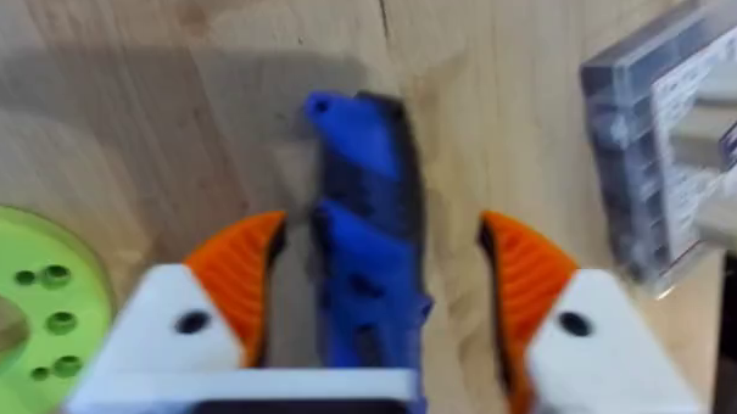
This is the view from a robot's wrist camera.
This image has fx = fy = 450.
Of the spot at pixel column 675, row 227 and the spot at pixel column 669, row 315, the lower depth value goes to the spot at pixel column 675, row 227.
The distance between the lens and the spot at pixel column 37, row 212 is 0.169m.
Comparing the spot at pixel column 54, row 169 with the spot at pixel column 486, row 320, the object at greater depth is the spot at pixel column 486, row 320.
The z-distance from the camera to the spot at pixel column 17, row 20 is 0.147m.
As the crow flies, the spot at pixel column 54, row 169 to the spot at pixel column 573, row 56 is 0.275m.
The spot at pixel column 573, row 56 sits 0.270m from the camera.
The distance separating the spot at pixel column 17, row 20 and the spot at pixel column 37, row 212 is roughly 0.068m.
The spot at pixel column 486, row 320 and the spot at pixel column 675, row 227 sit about 0.160m from each other.
